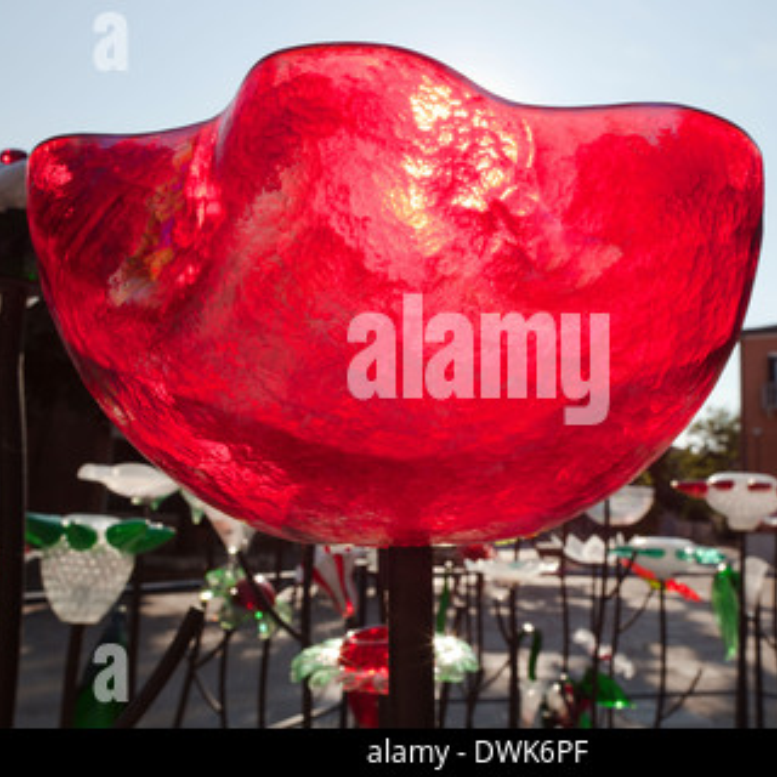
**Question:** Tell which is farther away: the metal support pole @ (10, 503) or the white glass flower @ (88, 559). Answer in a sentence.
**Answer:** Of the metal support pole @ (10, 503) and the white glass flower @ (88, 559), the more distant from the viewpoint is the white glass flower.

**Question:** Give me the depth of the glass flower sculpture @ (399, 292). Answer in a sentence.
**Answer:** The photo places the glass flower sculpture @ (399, 292) at a depth of 0.468m.

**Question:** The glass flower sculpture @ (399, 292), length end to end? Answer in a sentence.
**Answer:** The length of the glass flower sculpture @ (399, 292) is about 0.408m.

